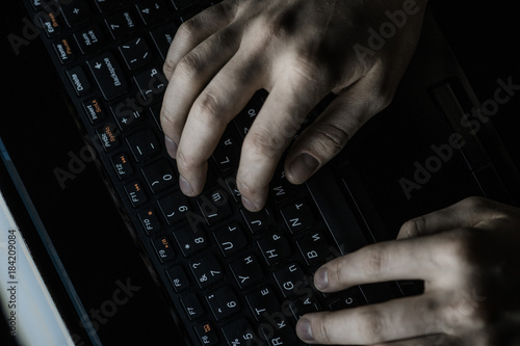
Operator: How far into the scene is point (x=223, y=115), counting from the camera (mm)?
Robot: Approx. 415 millimetres.
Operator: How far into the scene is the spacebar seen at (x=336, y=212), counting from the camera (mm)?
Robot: Approx. 441 millimetres.
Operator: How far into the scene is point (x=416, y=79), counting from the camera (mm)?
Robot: Approx. 470 millimetres.
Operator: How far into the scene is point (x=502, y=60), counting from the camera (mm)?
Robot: Approx. 524 millimetres.
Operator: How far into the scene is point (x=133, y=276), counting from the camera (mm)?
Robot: Approx. 447 millimetres.
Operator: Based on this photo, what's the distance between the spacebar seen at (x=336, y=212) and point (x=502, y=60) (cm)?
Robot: Approx. 16.7 centimetres.
